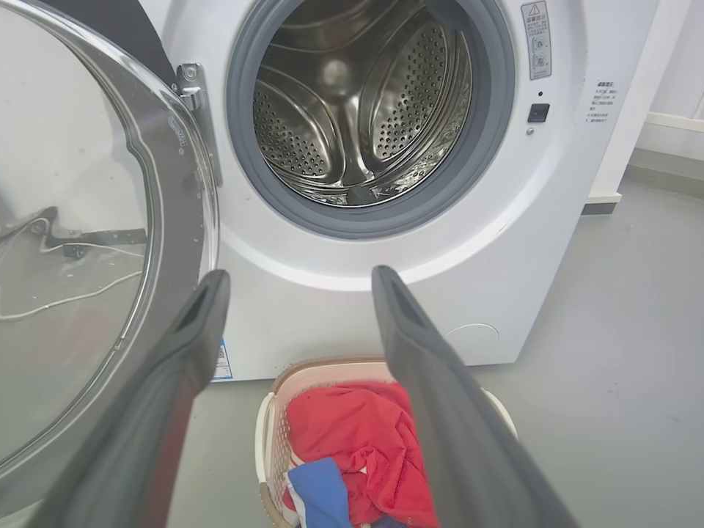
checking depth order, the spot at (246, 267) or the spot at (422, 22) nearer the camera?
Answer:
spot at (246, 267)
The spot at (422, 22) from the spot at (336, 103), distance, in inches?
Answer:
8.6
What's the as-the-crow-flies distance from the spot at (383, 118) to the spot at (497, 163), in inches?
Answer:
14.6
